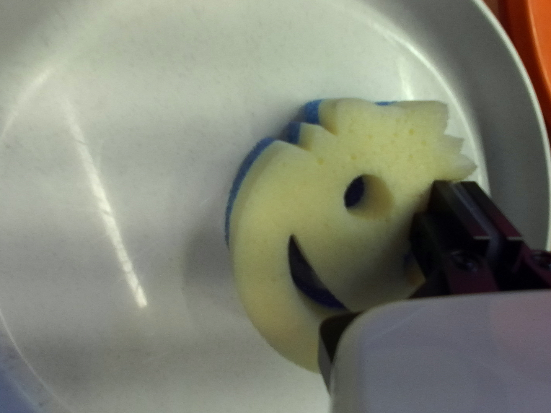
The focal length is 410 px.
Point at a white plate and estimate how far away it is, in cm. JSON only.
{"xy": [103, 102], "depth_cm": 15.1}
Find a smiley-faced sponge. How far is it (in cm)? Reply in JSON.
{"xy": [369, 151], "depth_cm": 14.0}
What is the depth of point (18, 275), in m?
0.159
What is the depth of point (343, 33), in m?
0.163
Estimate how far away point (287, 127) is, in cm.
16.8
